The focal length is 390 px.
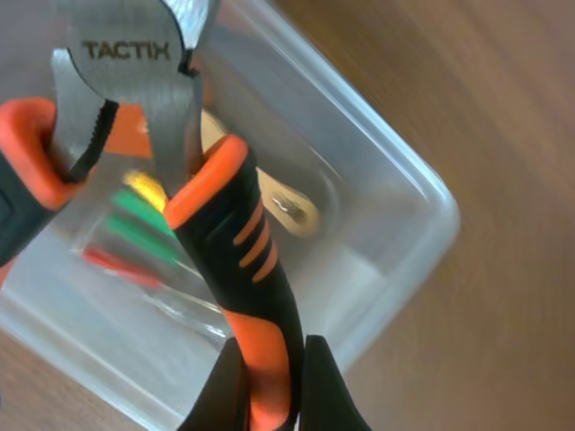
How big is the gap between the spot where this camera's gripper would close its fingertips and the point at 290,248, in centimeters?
19.3

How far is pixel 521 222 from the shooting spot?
1.041ft

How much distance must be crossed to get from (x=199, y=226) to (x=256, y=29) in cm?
24.0

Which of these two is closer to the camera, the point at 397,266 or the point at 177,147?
the point at 177,147

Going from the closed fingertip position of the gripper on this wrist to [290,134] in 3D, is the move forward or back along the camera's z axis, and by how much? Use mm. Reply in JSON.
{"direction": "forward", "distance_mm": 185}

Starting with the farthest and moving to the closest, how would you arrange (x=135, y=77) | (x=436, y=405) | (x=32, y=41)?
(x=436, y=405), (x=32, y=41), (x=135, y=77)

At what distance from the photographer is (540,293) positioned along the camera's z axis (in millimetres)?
326

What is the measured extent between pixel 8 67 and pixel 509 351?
0.429 m

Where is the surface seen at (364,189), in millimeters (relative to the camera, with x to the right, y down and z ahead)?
(57, -19, 293)

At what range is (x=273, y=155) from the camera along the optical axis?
0.278 metres

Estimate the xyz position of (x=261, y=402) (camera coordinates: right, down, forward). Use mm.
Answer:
(-6, 40, 82)

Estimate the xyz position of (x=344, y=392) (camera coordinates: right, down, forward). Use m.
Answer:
(0.010, 0.030, 0.067)

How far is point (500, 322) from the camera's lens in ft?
1.058

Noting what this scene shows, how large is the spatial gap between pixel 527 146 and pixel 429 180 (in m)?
0.085

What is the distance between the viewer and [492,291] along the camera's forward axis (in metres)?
0.319

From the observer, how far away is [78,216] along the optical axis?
10.23 inches

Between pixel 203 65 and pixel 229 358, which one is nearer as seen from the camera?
pixel 229 358

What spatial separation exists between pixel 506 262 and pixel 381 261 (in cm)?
10.5

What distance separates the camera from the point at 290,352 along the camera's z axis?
0.081 meters

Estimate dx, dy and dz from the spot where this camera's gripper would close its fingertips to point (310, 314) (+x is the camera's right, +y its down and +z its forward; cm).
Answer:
(2.3, 4.0, 20.1)

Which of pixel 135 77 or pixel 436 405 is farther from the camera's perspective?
pixel 436 405

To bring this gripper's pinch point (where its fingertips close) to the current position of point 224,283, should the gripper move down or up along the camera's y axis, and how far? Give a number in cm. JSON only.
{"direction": "up", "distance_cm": 2.2}

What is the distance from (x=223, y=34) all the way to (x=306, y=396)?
259 millimetres

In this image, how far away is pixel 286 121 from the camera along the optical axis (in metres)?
0.278

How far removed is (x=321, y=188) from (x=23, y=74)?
0.710 ft

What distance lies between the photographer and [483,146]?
0.306m

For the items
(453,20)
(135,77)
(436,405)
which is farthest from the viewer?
(436,405)
